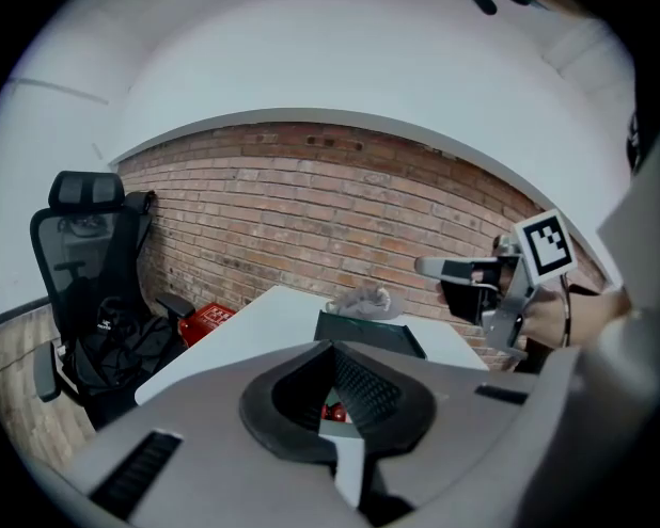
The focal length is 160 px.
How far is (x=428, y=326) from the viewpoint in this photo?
1.896 ft

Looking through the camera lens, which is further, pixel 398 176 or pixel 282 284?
pixel 282 284

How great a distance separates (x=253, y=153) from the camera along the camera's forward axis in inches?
23.56

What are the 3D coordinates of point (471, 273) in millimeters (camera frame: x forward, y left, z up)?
(141, -152, -11)

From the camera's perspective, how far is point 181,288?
2.670 ft

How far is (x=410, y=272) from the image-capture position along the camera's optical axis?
0.61 m

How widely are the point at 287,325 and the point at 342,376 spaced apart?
0.40m

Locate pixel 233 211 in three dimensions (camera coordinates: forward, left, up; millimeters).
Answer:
(664, 448, 242)

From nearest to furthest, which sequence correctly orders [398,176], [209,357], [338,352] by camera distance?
[338,352]
[209,357]
[398,176]

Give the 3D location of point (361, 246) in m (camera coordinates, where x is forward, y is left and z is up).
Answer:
(0.617, -0.122, 0.067)

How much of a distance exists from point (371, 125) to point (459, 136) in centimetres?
30.5

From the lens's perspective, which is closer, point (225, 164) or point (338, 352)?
point (338, 352)

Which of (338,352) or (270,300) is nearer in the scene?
(338,352)

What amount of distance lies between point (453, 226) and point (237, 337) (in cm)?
82.1

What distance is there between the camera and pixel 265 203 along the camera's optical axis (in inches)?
25.03

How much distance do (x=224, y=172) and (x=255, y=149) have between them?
192mm

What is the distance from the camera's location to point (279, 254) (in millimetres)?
670

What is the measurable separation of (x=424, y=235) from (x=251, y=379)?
0.68 m

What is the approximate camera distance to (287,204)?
2.047ft

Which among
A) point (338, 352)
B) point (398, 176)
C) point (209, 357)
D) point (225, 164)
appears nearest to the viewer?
point (338, 352)

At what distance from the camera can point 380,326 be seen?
1.292 feet

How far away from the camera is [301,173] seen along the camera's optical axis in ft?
1.94

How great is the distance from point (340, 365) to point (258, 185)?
2.423 feet
